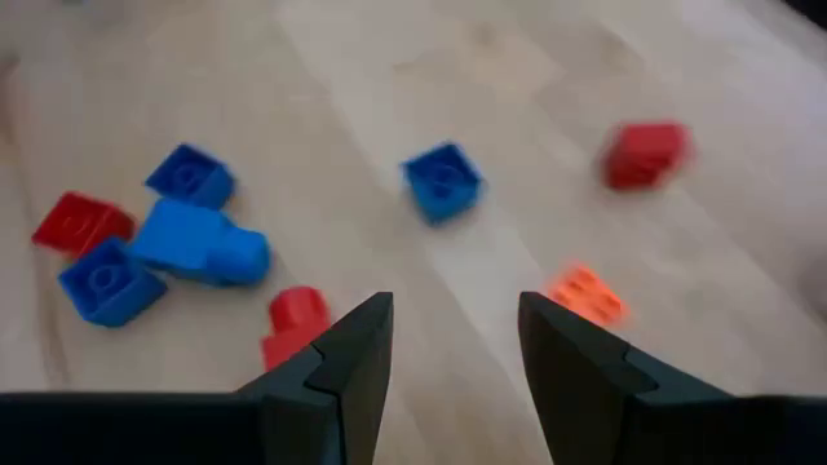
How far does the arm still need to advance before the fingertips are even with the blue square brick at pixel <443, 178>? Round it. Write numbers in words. Twelve centimetres
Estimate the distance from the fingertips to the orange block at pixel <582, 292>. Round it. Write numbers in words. Eleven centimetres
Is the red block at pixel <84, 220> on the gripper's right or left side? Left
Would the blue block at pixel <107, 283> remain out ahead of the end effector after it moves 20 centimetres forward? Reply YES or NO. NO
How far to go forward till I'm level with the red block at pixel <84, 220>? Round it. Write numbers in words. Eleven centimetres
